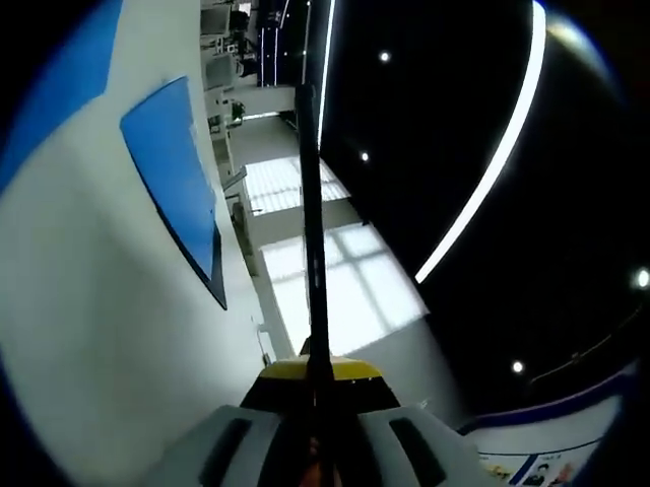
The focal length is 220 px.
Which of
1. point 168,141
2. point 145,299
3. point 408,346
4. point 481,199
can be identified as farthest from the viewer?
point 408,346

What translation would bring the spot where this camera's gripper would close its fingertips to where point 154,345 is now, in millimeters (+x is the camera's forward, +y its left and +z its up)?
(4, 138, -23)

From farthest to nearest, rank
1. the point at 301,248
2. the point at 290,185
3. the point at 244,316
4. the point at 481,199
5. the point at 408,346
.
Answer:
the point at 290,185
the point at 301,248
the point at 408,346
the point at 481,199
the point at 244,316

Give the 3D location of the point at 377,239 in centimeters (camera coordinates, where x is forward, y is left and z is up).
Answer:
(321.4, -83.8, 27.6)

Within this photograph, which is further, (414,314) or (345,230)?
(345,230)

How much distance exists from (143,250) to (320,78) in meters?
5.509

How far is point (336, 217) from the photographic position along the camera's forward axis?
3.431 m

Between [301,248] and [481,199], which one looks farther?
[301,248]

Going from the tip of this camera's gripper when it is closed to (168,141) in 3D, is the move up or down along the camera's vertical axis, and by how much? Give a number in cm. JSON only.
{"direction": "up", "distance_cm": 21.3}

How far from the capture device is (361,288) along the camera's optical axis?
8.813 feet

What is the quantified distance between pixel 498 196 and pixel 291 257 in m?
2.632

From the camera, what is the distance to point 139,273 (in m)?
0.138

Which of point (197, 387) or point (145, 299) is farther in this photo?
point (197, 387)

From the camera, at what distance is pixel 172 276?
21.1cm

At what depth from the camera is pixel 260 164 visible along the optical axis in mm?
4380

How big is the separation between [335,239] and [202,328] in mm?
2919

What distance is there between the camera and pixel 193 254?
29.6 cm

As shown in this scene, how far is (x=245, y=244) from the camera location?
2633 mm

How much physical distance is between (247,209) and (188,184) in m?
3.392

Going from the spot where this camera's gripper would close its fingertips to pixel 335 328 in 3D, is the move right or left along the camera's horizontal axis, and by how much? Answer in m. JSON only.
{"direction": "right", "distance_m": 0.152}

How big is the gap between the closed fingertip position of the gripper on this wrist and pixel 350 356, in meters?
2.303

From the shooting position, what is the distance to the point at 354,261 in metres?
2.939

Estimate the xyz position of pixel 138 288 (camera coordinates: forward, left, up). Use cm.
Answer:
(13.0, 15.4, -2.6)

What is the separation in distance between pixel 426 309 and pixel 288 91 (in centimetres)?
624.4

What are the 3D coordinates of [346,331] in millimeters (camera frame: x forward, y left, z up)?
(2344, -277, -835)

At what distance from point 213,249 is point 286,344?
198.4cm

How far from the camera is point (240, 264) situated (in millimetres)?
1125
